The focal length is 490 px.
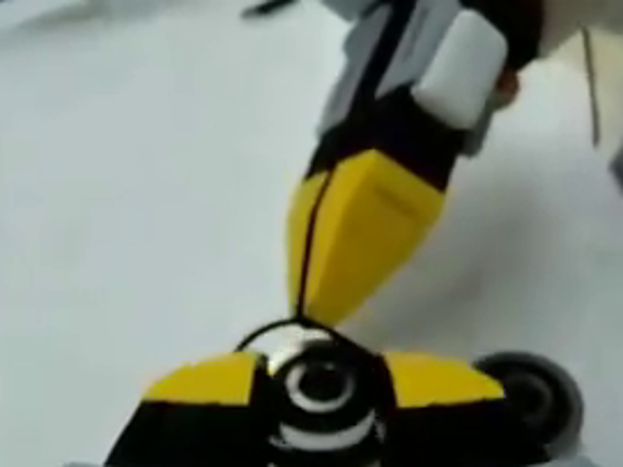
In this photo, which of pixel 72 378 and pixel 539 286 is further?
pixel 539 286

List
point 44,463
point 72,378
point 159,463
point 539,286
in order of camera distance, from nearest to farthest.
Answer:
1. point 159,463
2. point 44,463
3. point 72,378
4. point 539,286

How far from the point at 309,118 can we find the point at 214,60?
0.17 m

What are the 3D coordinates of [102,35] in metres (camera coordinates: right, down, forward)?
(-0.276, -0.246, 0.557)

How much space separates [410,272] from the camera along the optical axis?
202 mm

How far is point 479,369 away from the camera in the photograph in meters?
0.14

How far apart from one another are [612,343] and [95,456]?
0.18 metres

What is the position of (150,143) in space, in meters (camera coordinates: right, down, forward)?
(-0.105, -0.055, 0.302)

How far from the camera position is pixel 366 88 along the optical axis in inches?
6.57

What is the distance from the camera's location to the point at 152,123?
0.33m

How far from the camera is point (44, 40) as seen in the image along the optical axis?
0.56 meters

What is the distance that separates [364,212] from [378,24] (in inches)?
3.51

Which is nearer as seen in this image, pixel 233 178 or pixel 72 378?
pixel 72 378

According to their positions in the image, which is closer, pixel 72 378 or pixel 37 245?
pixel 72 378

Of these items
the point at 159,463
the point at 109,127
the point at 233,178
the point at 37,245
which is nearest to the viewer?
the point at 159,463

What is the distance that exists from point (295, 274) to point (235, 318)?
0.159 feet

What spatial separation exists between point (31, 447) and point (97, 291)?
7.9 cm

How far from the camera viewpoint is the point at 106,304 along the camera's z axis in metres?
0.19

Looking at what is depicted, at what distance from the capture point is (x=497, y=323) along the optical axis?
17.6 cm

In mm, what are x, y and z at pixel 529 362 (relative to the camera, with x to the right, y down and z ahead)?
(66, 43, 139)

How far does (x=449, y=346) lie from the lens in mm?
170

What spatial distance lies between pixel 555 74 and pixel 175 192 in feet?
1.12

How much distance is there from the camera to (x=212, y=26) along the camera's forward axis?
1.812 ft
